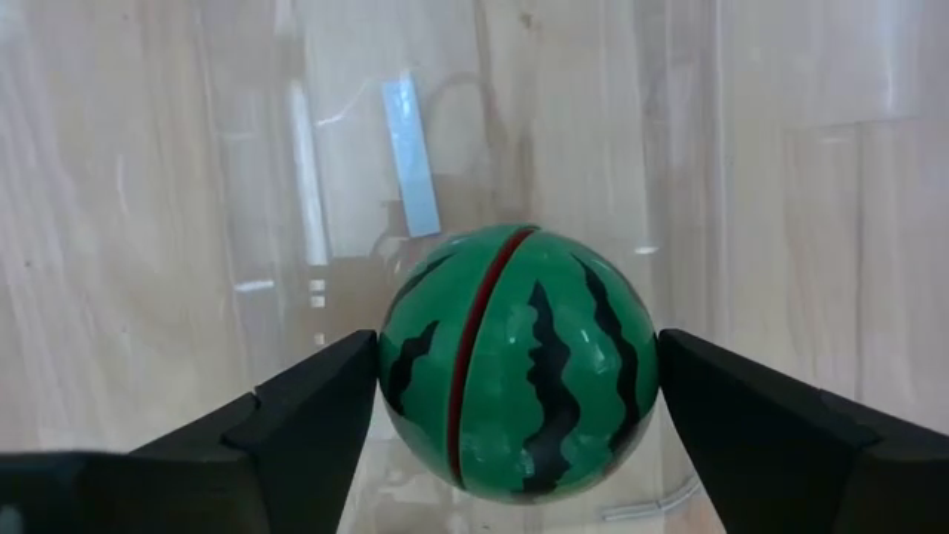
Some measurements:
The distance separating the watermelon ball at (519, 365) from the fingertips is 0.9in.
